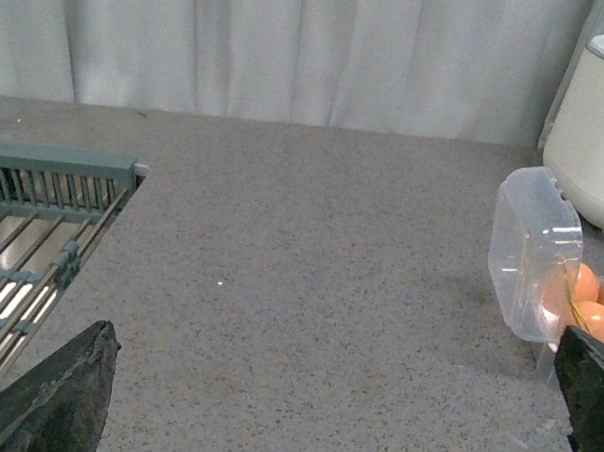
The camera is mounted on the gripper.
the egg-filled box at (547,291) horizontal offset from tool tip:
Right: 0.16 m.
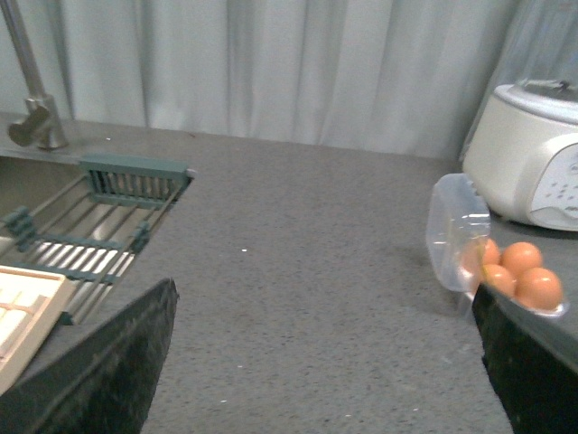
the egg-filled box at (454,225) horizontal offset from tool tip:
Right: 0.14 m.
